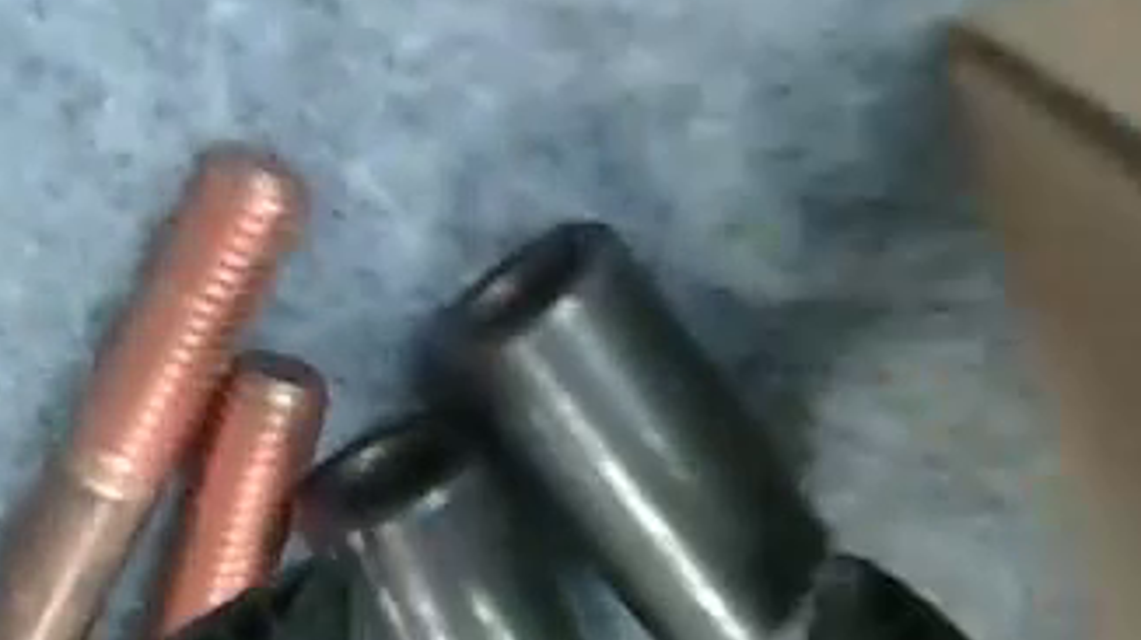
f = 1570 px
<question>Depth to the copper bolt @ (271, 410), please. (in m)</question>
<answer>Roughly 0.131 metres.</answer>
